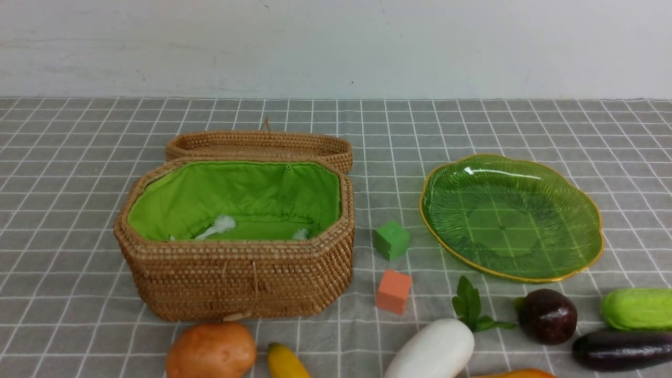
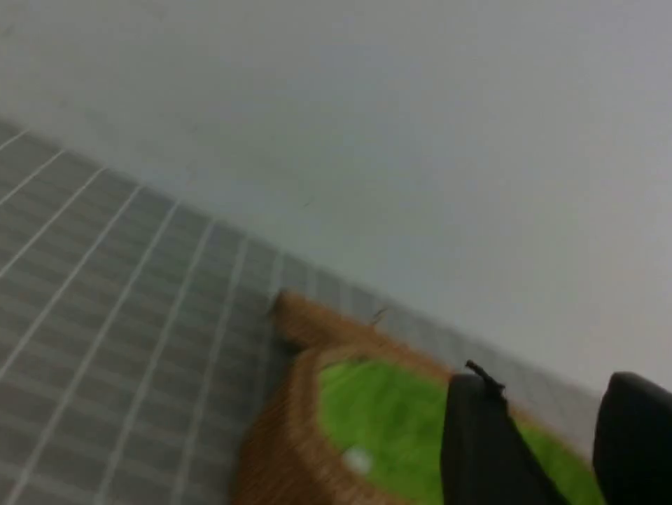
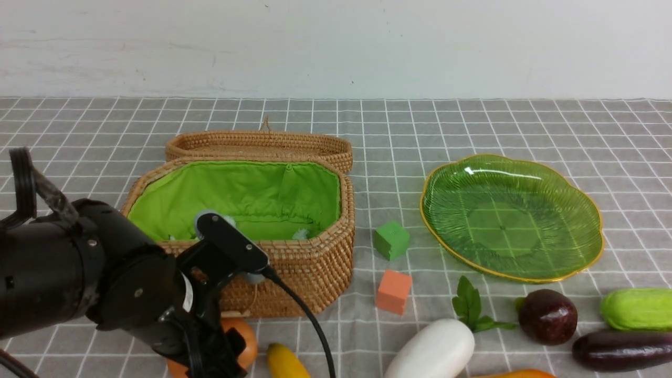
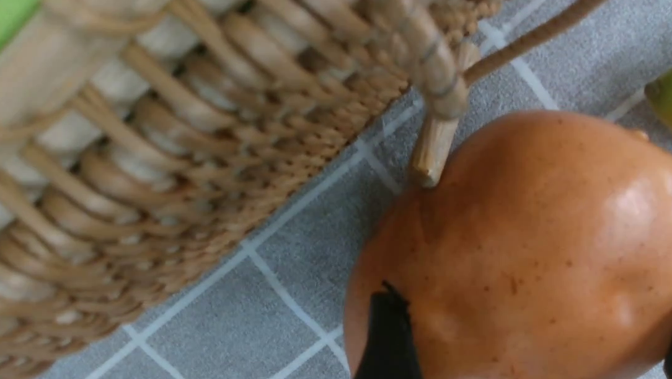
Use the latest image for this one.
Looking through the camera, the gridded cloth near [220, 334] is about 17.4 cm away.
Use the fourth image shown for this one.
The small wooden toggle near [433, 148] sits 11.1 cm from the camera.
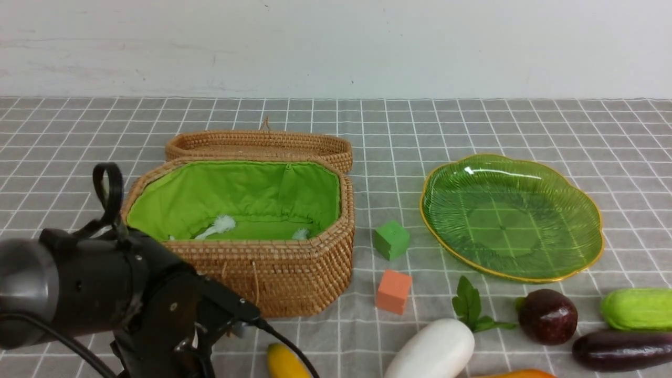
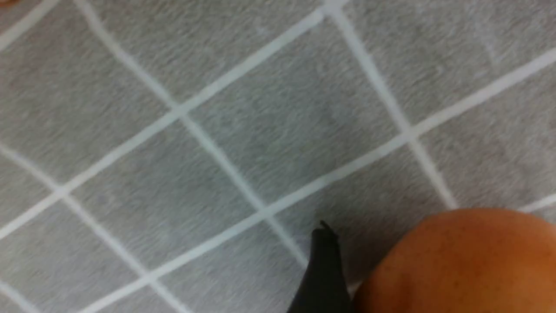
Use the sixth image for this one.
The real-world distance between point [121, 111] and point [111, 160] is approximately 1.5 cm.
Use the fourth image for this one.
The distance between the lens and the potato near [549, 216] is 10.0 cm.
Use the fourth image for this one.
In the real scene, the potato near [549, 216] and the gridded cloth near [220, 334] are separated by 11.2 cm, point to point.
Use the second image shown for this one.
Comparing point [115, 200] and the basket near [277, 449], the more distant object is point [115, 200].
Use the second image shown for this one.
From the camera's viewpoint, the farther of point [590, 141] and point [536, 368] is point [536, 368].
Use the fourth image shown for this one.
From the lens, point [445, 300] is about 10.5 cm away.
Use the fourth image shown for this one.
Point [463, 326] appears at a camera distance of 10.4 cm.
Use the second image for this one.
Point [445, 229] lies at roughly 73.1 cm from the camera.
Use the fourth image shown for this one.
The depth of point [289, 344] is 17.2 cm.
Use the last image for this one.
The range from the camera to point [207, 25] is 9.6 cm.
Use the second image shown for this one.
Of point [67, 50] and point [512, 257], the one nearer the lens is point [67, 50].
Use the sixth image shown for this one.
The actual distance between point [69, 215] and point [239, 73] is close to 7.0 cm.
